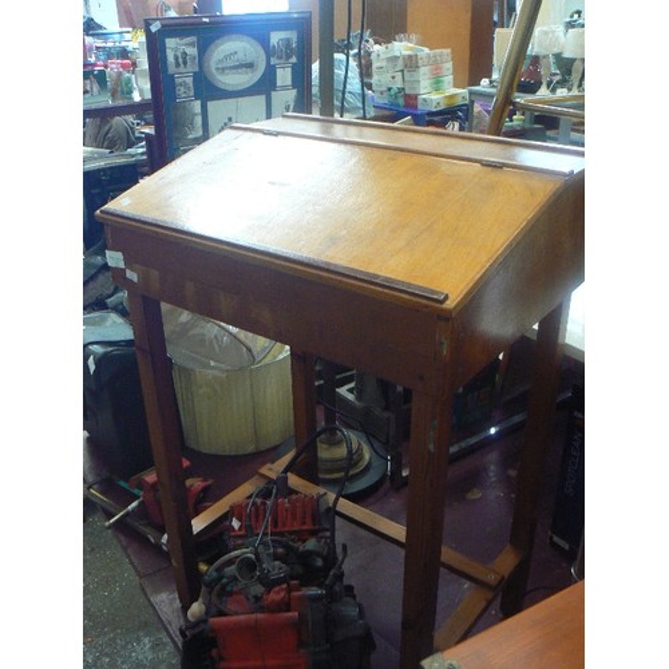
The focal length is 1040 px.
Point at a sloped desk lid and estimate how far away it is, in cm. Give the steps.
Pixel: (356, 200)
Endpoints: (103, 208), (549, 204)
Size in the image = √((549 - 103)² + (208 - 204)²) = 446 px
Physical size ≈ 79.6 cm
Distance from the camera = focal length · physical size / size in the image = 1040 · 79.6 / 446 = 185.6 cm
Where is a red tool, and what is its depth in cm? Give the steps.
Pixel: (154, 493)
Endpoints: (129, 483), (205, 494)
Size in the image = √((205 - 129)² + (494 - 483)²) = 77 px
Physical size ≈ 19.2 cm
Distance from the camera = focal length · physical size / size in the image = 1040 · 19.2 / 77 = 259.3 cm
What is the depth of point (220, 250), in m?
1.814
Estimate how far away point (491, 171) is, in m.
1.855
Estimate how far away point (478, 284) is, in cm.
165.1
